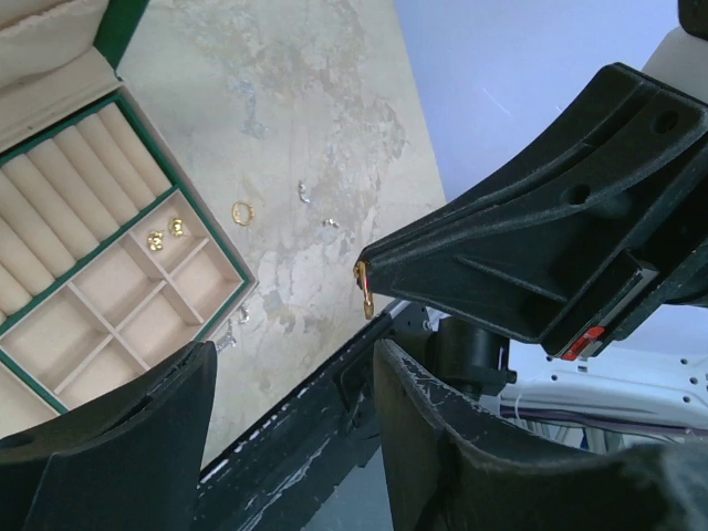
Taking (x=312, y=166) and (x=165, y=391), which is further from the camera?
(x=312, y=166)

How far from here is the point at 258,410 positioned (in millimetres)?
424

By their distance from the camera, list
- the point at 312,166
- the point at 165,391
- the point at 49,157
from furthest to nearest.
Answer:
the point at 312,166 → the point at 49,157 → the point at 165,391

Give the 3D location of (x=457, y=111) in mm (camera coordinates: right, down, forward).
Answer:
(151, -228, 717)

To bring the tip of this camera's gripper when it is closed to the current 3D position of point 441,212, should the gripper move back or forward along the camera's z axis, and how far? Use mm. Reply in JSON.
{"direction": "forward", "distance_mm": 38}

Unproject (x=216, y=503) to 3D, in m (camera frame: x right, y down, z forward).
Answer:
(-0.112, 0.193, 0.374)

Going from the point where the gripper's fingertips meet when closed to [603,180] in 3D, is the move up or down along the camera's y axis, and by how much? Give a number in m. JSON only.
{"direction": "up", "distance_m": 0.055}

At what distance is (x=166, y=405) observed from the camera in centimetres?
9.2

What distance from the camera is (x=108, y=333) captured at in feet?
0.89

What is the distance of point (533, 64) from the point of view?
643 mm

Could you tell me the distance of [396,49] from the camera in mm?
677

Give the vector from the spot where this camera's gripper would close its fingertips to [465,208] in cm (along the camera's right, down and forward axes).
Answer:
(6.1, -4.8, 3.6)

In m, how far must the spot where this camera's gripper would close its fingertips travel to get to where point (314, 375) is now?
0.35

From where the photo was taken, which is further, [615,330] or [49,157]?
[49,157]

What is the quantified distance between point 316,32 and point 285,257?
26.6 centimetres

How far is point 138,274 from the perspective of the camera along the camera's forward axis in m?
0.30

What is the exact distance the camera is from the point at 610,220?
0.18 metres

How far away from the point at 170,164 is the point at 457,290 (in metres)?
0.21

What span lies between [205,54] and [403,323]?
0.38 m

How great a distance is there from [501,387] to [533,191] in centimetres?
33.4

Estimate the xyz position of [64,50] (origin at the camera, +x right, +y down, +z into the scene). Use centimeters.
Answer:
(-15.6, -11.6, 24.3)

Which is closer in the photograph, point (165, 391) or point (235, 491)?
point (165, 391)

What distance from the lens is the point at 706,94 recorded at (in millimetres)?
172

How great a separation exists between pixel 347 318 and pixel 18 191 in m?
0.36

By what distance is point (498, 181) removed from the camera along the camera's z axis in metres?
0.18

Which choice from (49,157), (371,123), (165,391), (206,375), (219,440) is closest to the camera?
(165,391)
